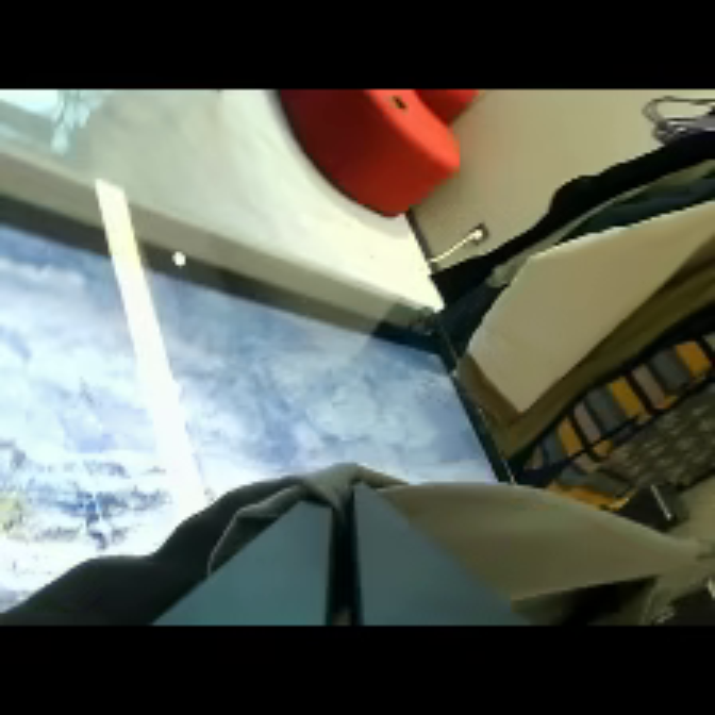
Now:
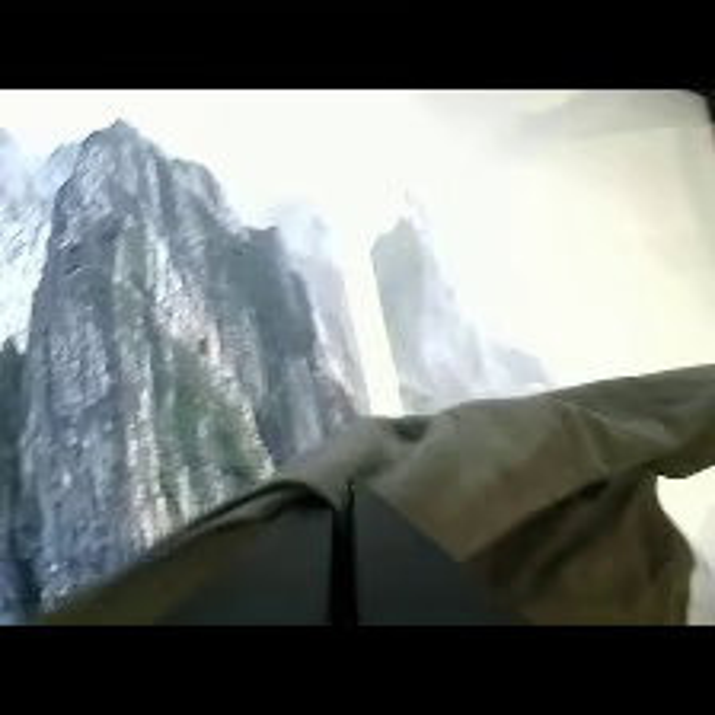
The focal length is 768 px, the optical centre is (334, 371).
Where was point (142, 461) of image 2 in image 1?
out of view
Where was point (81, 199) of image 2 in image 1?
out of view
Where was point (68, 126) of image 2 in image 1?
out of view
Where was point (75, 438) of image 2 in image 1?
out of view
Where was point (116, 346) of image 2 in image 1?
out of view
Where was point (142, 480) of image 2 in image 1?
out of view
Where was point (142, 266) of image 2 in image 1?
out of view
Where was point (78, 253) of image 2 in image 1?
out of view
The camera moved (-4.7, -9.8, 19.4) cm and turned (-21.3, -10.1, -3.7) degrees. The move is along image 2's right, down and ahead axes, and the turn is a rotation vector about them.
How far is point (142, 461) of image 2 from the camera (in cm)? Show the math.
Match in image 1: out of view, so can't triangulate
Estimated depth: about 42.2 cm
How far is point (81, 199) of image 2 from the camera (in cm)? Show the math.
Match in image 1: out of view, so can't triangulate
Estimated depth: about 43.2 cm
